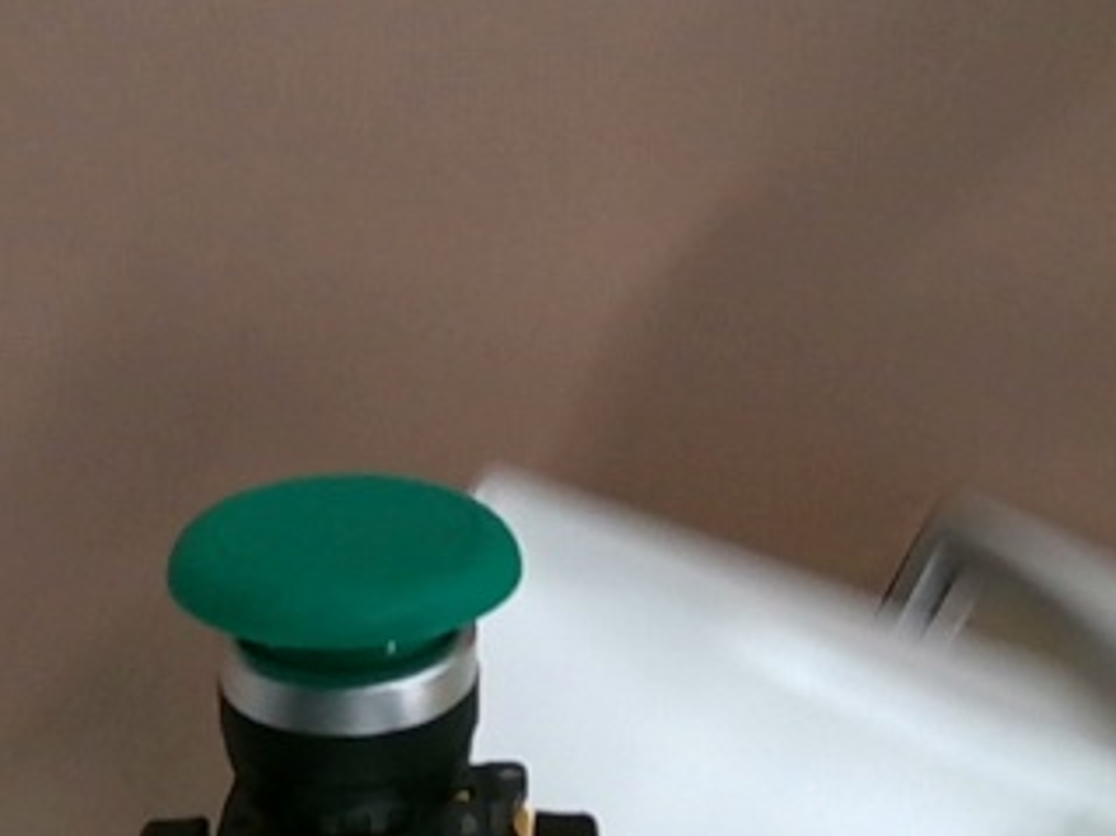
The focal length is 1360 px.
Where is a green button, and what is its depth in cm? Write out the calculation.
Pixel: (351, 578)
Endpoints: (169, 577), (516, 577)
Span in the image = 516 − 169 = 347 px
Actual span ≈ 3.6 cm
Distance from the camera = focal length × actual span ÷ span in the image = 1360 × 3.6 ÷ 347 = 14.1 cm
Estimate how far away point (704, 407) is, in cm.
34.9
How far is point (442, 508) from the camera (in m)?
0.152
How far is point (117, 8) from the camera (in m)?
0.317
